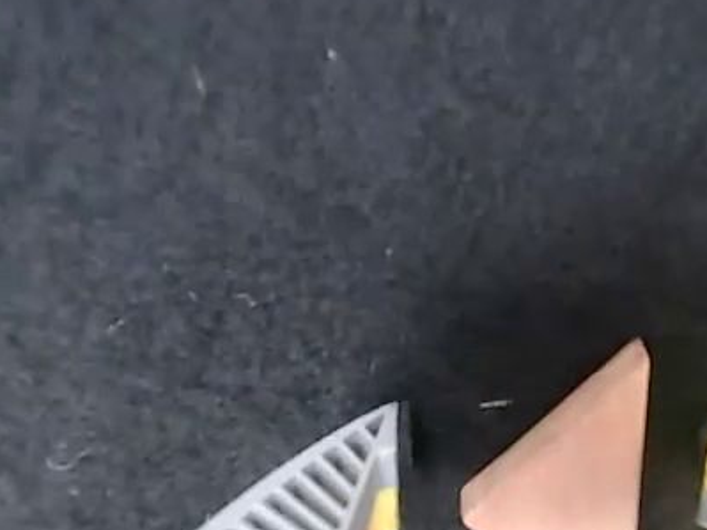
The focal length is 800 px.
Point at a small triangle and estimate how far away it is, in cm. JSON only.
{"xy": [569, 493], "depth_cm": 12.3}
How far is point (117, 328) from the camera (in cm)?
11.6
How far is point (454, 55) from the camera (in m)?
0.099
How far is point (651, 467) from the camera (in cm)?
12.7
